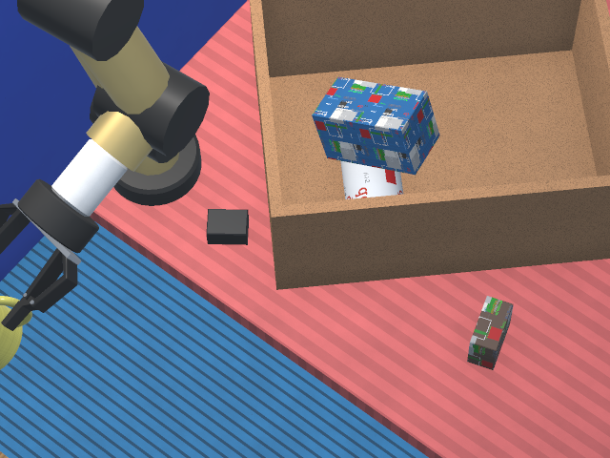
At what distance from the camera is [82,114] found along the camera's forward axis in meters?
2.872

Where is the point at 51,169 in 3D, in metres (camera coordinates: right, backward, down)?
(-0.399, -2.891, -0.094)

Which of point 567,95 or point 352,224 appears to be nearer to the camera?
point 352,224

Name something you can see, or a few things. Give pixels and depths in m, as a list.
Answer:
- box (376,125): 2.002 m

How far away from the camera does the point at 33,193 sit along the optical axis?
1.927 m

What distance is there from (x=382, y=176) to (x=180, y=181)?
236 mm

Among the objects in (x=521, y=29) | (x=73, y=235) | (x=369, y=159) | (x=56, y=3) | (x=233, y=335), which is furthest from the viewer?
(x=233, y=335)

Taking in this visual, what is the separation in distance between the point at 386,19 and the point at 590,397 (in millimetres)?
498

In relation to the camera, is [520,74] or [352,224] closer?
[352,224]

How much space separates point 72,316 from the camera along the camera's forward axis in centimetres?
293.0

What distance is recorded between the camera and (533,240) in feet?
6.705

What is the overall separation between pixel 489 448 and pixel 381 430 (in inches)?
33.10

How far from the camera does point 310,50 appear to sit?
218.2 centimetres

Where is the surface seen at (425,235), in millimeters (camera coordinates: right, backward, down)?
(132, -2008, 7)

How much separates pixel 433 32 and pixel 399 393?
17.45 inches

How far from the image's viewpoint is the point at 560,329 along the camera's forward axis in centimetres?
205.8

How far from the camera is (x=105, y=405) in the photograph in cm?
285.4

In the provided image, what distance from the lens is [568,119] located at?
2.187m
